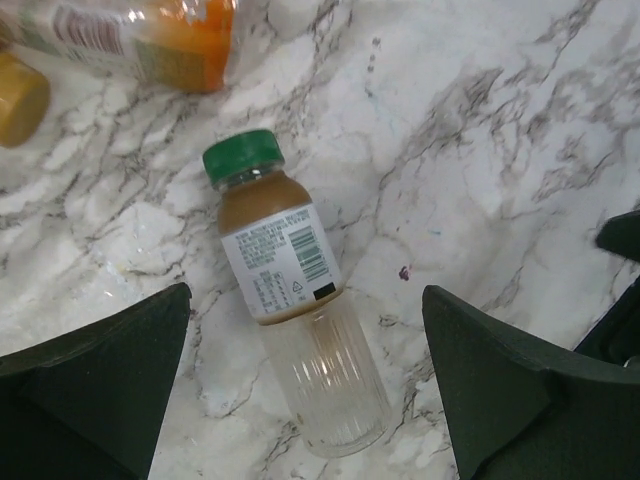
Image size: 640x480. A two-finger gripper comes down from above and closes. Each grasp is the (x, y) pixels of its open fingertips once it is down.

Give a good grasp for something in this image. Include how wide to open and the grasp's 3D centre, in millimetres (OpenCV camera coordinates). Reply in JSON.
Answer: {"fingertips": [[229, 323], [348, 268]], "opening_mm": 72, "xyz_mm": [-17, 28, 216]}

